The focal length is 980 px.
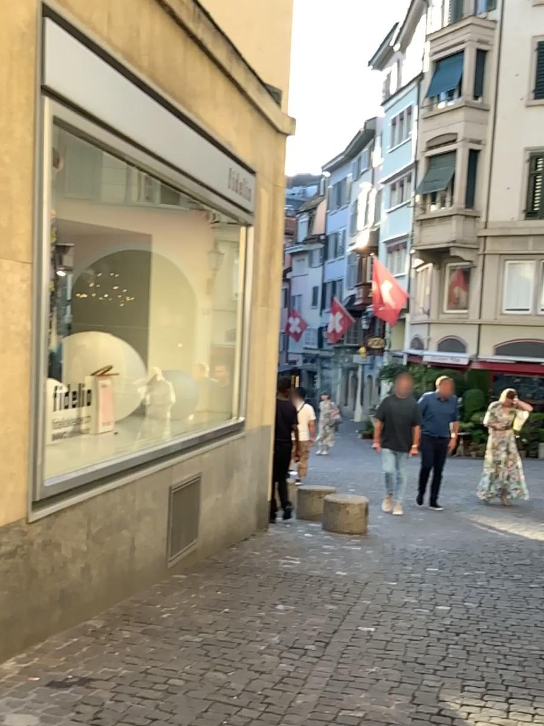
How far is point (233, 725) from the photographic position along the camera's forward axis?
3.91 meters

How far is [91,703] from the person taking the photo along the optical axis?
4010mm

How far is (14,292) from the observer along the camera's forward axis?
4.39 meters

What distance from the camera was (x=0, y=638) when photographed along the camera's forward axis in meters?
4.37

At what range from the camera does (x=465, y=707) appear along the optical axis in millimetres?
4322

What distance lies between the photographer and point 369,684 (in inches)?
181
